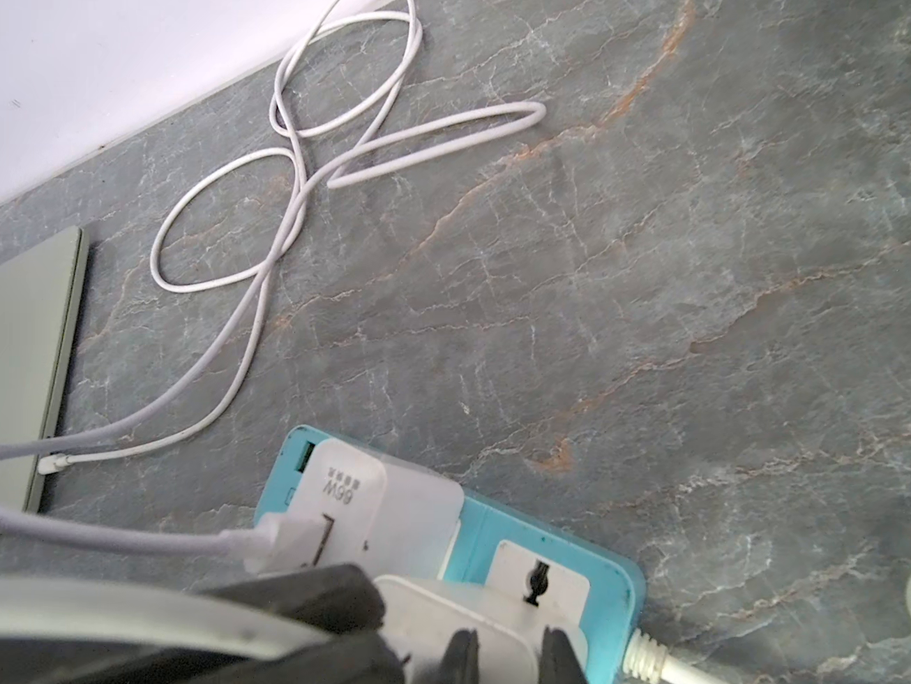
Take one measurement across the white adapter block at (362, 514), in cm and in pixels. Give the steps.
Actual size ~ 5.0 cm
Opposite edges: (295, 493), (450, 543)
Size in pixels = sqrt((450 - 295)**2 + (543 - 493)**2) = 163 px
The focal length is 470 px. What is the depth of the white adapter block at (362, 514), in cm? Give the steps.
Distance = focal length * actual size / size in pixels = 470 * 5.0 / 163 = 14.4 cm
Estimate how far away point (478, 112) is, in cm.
25.7
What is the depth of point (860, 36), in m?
0.193
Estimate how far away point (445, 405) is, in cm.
21.9
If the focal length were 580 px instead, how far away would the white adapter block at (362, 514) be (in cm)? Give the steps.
Distance = focal length * actual size / size in pixels = 580 * 5.0 / 163 = 17.8 cm
